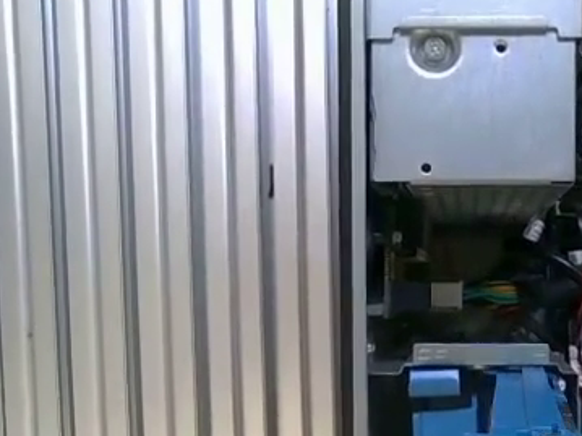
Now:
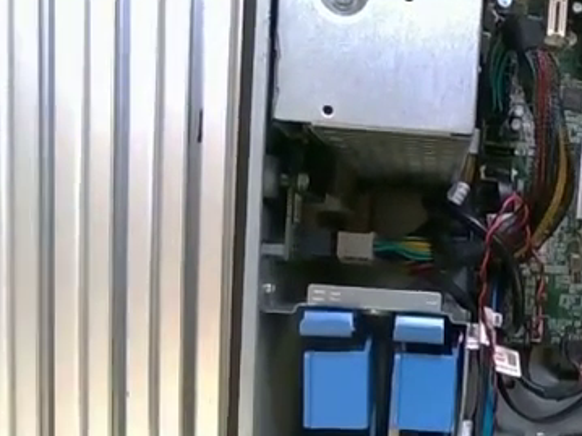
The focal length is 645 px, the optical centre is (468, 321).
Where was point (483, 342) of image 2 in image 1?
[581, 385]
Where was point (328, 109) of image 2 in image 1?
[426, 167]
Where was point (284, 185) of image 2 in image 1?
[379, 243]
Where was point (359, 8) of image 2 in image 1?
[451, 64]
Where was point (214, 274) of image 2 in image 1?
[294, 328]
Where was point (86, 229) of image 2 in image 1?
[168, 291]
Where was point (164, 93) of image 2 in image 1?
[236, 153]
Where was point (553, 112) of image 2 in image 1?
out of view
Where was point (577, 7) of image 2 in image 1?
out of view
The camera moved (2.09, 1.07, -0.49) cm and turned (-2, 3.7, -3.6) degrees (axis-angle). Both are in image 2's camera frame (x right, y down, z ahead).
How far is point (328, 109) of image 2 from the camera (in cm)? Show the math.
Same point in image 1: (426, 167)
Lens distortion: small
With the camera's turn undone = (426, 167) rotated by (2, -3.7, 3.6) degrees = (394, 138)
Parallax in x = 394 - 328 = 66 px
Pixels from centre = 394 - 468 = -74 px
Depth = (focal length · move right - pixels from centre · move ahead) / parallax = (645 · 2.09 - (-74) · (-0.49)) / 66 = (1348.05 - 36.26) / 66 = 1311.79 / 66 = 19.9 cm
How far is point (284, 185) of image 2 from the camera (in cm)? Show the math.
Same point in image 1: (379, 243)
Lens distortion: small
With the camera's turn undone = (379, 243) rotated by (2, -3.7, 3.6) degrees = (341, 212)
Parallax in x = 341 - 284 = 57 px
Pixels from centre = 341 - 468 = -127 px
Depth = (focal length · move right - pixels from centre · move ahead) / parallax = (645 · 2.09 - (-127) · (-0.49)) / 57 = (1348.05 - 62.23) / 57 = 1285.82 / 57 = 22.6 cm
